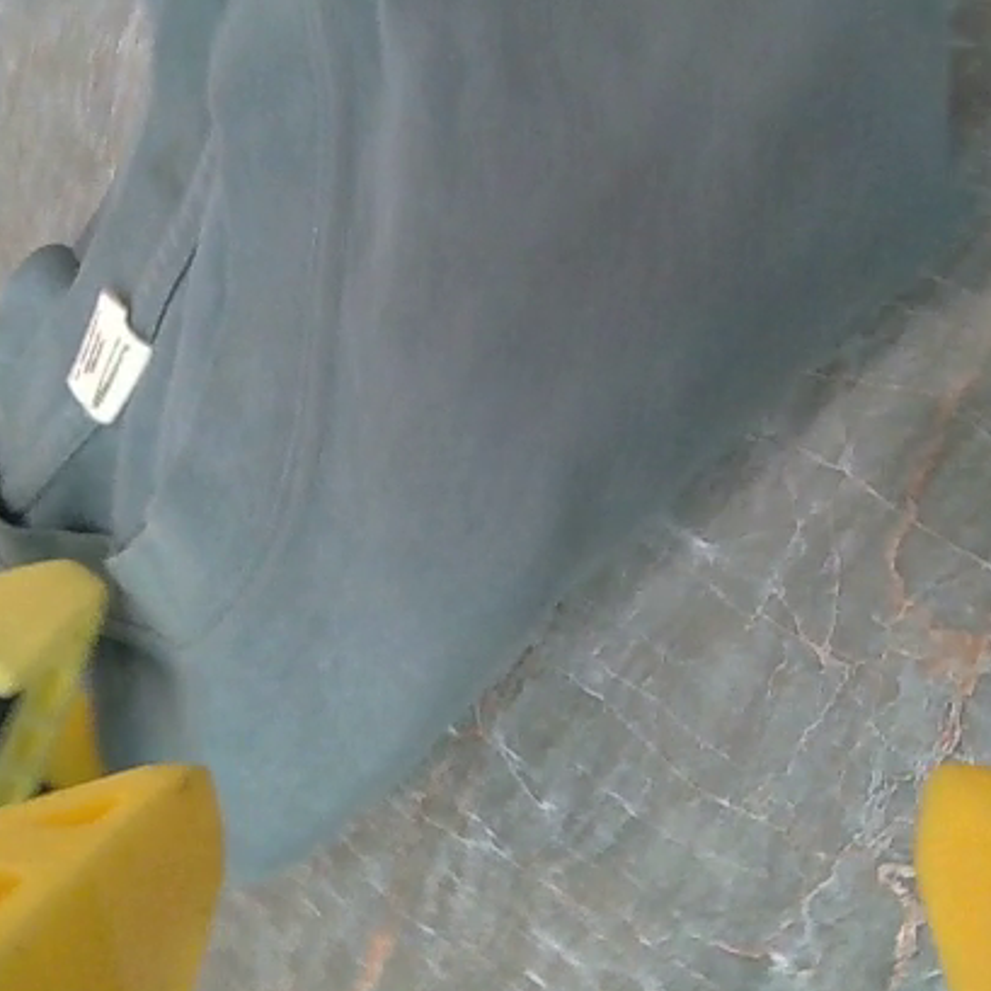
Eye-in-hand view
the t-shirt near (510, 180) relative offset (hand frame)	left: 0.9 cm / up: 4.5 cm / forward: 8.8 cm
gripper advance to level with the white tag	16.0 cm
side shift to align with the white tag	left: 11.8 cm
